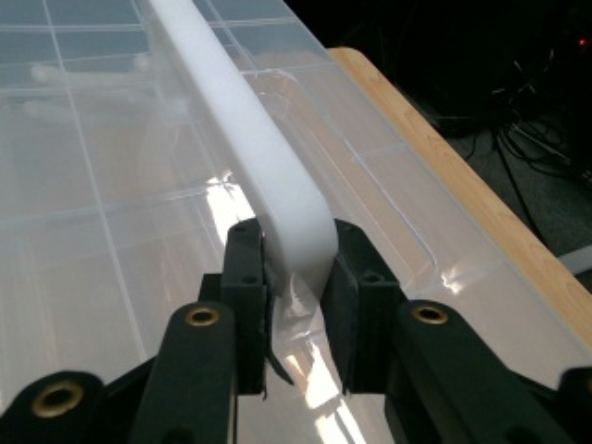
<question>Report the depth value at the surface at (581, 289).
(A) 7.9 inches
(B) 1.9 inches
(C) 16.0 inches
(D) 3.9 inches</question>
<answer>(C) 16.0 inches</answer>
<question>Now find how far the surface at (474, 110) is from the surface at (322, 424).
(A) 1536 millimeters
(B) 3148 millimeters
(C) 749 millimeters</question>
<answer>(A) 1536 millimeters</answer>
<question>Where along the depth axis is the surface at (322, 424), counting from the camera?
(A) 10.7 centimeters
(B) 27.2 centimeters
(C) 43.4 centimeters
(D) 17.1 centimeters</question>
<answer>(B) 27.2 centimeters</answer>
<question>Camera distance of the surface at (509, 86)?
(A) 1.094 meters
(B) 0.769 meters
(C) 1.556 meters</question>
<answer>(C) 1.556 meters</answer>
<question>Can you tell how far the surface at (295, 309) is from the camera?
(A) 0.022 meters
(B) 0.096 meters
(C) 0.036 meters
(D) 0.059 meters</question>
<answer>(B) 0.096 meters</answer>
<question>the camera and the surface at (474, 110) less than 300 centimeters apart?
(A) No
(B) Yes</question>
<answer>(B) Yes</answer>
